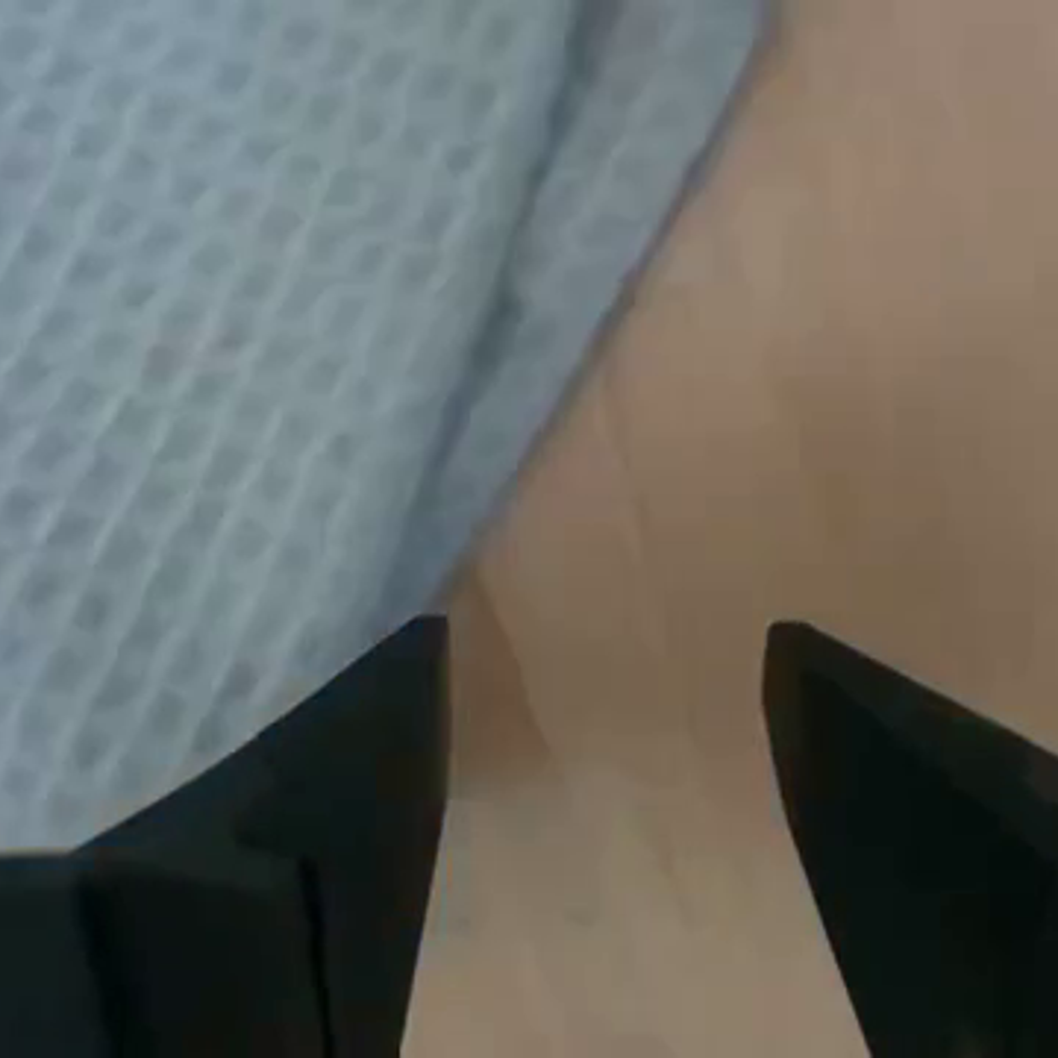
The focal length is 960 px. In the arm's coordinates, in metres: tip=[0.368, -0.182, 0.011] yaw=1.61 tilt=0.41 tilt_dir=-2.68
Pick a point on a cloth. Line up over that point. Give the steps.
Cloth: at (101, 292)
Going straight down, the gripper lands at: (622, 672)
Gap right in the picture ≈ -0.072 m
Gap up in the picture ≈ 0.053 m
Picture right, in the arm's axes = (cos(yaw), sin(yaw)) = (cos(1.61), sin(1.61)) = (-0.039, 0.999)
Picture up, in the arm's axes = (-sin(yaw), cos(yaw)) = (-0.999, -0.039)
Move = gap right × picture right + gap up × picture up = -0.072 × (-0.039, 0.999) + 0.053 × (-0.999, -0.039) = (-0.050, -0.074) m
New position = tip + move = (0.368, -0.182) + (-0.050, -0.074) = (0.318, -0.256) m
Distance to move = √((-0.050)² + (-0.074)²) = 0.089 m
Lined up to begin with (within 0.02 m)? 0.089 ≥ 0.02, so no
